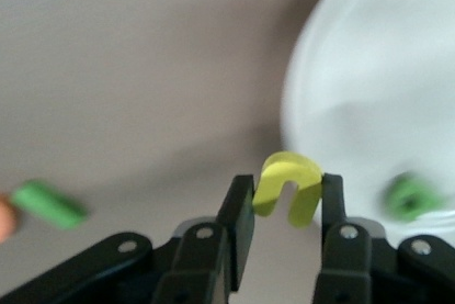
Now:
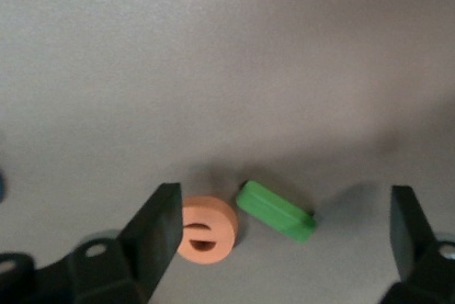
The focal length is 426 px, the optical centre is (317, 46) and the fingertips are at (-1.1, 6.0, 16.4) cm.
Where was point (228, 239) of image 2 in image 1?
[2, 228]
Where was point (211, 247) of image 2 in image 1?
out of view
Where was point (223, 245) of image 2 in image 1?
out of view
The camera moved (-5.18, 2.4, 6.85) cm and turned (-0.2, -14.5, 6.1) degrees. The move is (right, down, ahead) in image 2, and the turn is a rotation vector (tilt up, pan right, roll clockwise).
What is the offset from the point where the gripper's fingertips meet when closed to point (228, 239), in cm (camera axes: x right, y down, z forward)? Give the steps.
Match in image 1: (2, 228)
Lens distortion: small
With the camera's turn undone = (2, 228) rotated by (0.2, 14.5, -6.1) degrees = (162, 226)
Shift in x = 162 - 228 = -66 px
Pixels from centre = 162 - 317 = -155 px
Depth = (focal length * move right - pixels from centre * move ahead) / shift = (426 * (-5.18) - (-155) * 6.85) / (-66) = (-2206.68 - (-1061.75)) / (-66) = -1144.93 / (-66) = 17.3 cm
Right of the camera = (x - centre x) * depth / focal length = (228 - 317) * 17.3 / 426 = -3.6 cm
Down from the camera = (y - centre y) * depth / focal length = (239 - 46) * 17.3 / 426 = 7.8 cm
Offset = (right, down, depth) - fingertips = (-3.6, 7.8, 17.3) - (-1.1, 6.0, 16.4) = (-2.5, 1.8, 0.9) cm
Is that point where the fingertips would close? no
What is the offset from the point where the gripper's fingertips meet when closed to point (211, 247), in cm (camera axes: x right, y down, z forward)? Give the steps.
Match in image 1: out of view, so can't triangulate
Depth ≈ 16.7 cm
Right of the camera = (x - centre x) * depth / focal length = (211 - 317) * 16.7 / 426 = -4.2 cm
Down from the camera = (y - centre y) * depth / focal length = (247 - 46) * 16.7 / 426 = 7.9 cm
Offset = (right, down, depth) - fingertips = (-4.2, 7.9, 16.7) - (-1.1, 6.0, 16.4) = (-3.1, 1.9, 0.3) cm
Is that point where the fingertips would close? no
